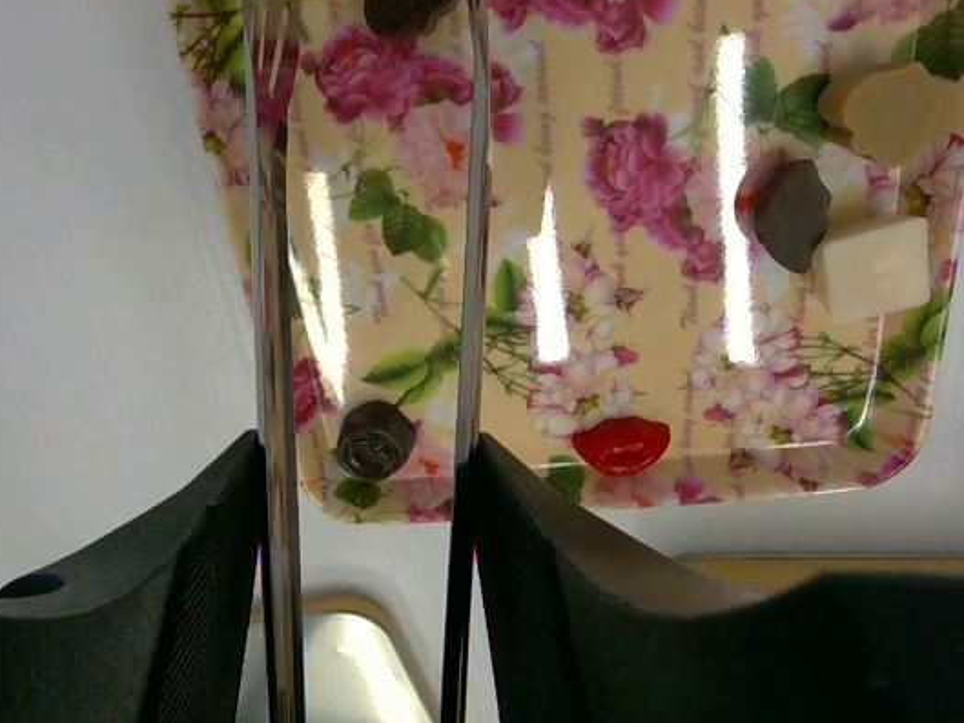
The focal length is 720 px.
**Suppose a camera move to centre the pink floral tray near (666, 51) is too small. Which side of centre will the pink floral tray near (666, 51) still be on, left or right? Return JSON.**
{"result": "right"}

**Which half of the photo should I crop off to remove the tan chocolate near (881, 110), left or right? Return JSON.**
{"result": "right"}

